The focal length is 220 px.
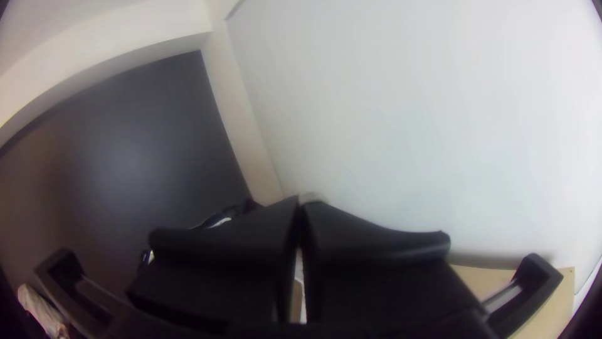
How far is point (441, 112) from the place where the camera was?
0.51m

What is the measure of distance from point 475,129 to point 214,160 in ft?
5.65

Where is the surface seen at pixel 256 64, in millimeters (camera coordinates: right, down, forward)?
(-238, -414, 1063)

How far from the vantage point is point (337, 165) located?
2.930 ft

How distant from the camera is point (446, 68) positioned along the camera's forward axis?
1.490 feet

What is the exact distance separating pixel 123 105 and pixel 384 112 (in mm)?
1686

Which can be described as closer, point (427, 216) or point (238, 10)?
point (427, 216)

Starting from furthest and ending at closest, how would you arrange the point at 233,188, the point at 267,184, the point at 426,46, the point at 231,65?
1. the point at 233,188
2. the point at 267,184
3. the point at 231,65
4. the point at 426,46

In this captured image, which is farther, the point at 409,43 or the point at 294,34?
the point at 294,34

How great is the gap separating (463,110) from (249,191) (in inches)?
66.06

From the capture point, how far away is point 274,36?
34.90 inches

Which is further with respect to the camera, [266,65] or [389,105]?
[266,65]

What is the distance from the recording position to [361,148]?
77.1cm

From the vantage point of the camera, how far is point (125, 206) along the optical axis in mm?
1169

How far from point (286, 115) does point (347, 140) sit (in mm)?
352

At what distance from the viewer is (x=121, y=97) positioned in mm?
1168

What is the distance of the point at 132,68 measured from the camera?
1.21m

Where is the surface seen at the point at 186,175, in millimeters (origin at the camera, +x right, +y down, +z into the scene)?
(-905, 247, 1516)

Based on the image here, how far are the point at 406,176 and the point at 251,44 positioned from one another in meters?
0.95

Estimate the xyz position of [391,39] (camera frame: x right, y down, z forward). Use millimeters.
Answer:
(263, -307, 539)

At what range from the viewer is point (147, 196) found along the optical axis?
4.255 feet

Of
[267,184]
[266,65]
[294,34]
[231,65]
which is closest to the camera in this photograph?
[294,34]

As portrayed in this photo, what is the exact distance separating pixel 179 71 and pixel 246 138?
32.18 inches
